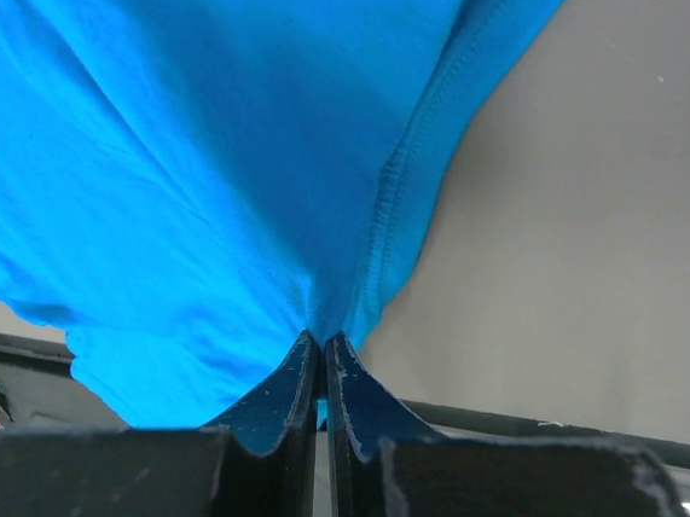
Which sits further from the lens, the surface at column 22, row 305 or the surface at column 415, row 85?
The surface at column 22, row 305 is more distant.

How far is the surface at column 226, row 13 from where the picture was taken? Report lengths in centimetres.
About 16.7 cm.

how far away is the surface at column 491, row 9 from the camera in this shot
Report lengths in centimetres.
Estimated at 14.1 cm.

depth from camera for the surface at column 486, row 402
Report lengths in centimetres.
Somewhere near 23.5 cm.

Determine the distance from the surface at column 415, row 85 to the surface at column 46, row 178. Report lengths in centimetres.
My estimate is 21.5 cm.

